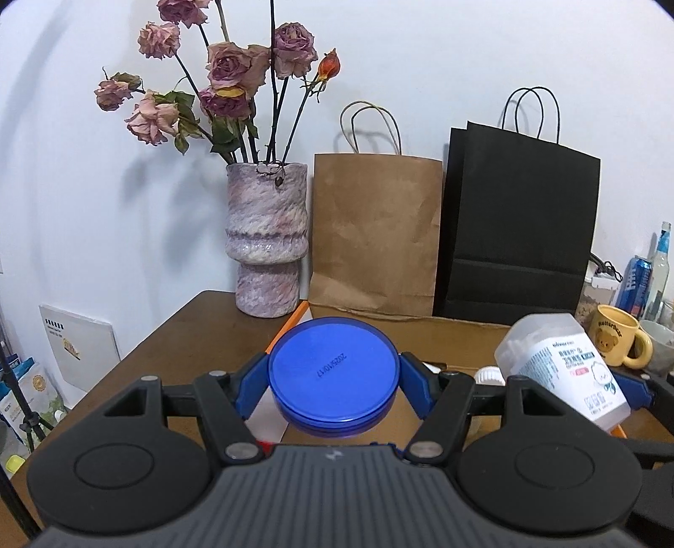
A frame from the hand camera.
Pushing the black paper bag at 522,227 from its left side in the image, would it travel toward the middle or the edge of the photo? The edge.
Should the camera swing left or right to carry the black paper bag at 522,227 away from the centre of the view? Left.
